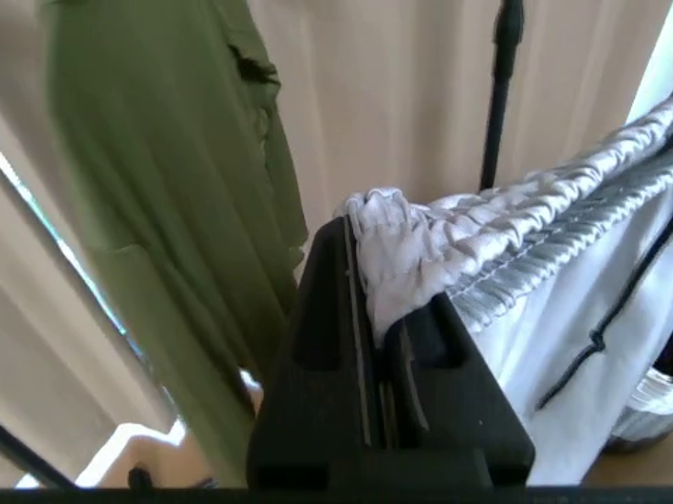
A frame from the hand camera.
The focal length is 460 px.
Q1. Which one is more in the foreground, point (52, 224) or point (2, 30)?
A1. point (2, 30)

Q2. Estimate how far from the lens point (377, 55) is. Use inches. Digits only.
A2. 27.5

Q3. Is distance camera to point (63, 413) smaller than 20in? Yes or no?
A3. no

Q4. Let me know whether point (484, 84) is farther from the camera than 10in. Yes or no?
A4. yes

Q5. Under 50in from the camera, point (44, 364)? Yes or no?
A5. yes

Q6. How far away from the viewer does point (553, 39) sit? Use inches. Digits only.
A6. 33.4

